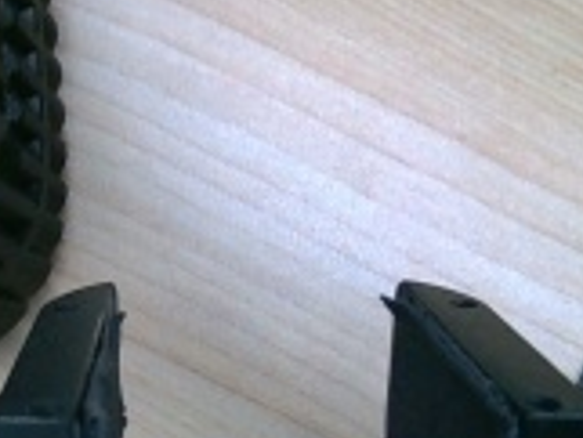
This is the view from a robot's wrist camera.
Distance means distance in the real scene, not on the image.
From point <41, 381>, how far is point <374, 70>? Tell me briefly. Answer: Roughly 131mm.
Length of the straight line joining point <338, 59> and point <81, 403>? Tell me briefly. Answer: Straight line: 131mm.
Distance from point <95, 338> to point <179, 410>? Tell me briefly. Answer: Approximately 74mm.
